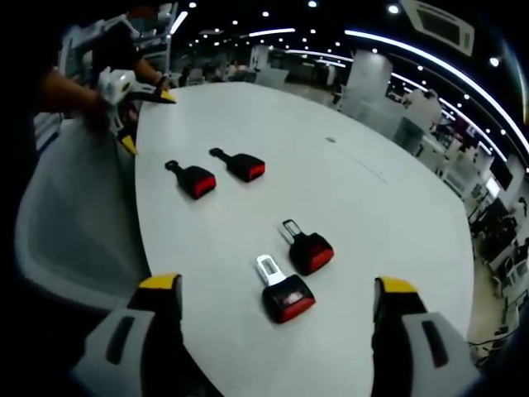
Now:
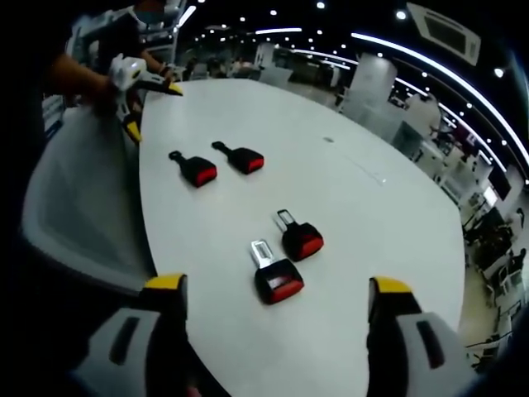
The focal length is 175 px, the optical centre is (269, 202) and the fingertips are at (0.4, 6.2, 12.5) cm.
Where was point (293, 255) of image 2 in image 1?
[302, 269]
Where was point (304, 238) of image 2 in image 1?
[313, 251]
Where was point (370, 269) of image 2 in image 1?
[378, 272]
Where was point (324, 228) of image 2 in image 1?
[331, 236]
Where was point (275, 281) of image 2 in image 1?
[284, 299]
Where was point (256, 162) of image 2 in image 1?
[257, 169]
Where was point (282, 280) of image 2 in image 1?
[291, 298]
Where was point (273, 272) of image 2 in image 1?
[281, 290]
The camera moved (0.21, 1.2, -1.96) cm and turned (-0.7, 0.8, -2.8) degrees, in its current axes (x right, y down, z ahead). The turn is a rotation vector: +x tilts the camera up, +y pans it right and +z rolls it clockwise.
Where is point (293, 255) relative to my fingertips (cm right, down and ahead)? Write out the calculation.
Match in image 1: (302, 269)
Lens distortion: too large to triangulate
Depth by eye: about 23.3 cm
Right of the camera: about 3.3 cm
Down from the camera: about 7.2 cm
From the fingertips = (right, down, depth) - fingertips = (3.3, 7.2, 23.3) - (0.4, 6.2, 12.5) = (2.9, 1.0, 10.8) cm
Between the fingers? no
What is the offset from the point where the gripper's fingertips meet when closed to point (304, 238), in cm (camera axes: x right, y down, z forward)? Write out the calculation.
Match in image 1: (313, 251)
Lens distortion: too large to triangulate
Depth by eye: about 23.1 cm
Right of the camera: about 4.7 cm
Down from the camera: about 4.9 cm
From the fingertips = (right, down, depth) - fingertips = (4.7, 4.9, 23.1) - (0.4, 6.2, 12.5) = (4.3, -1.3, 10.6) cm
Between the fingers? no
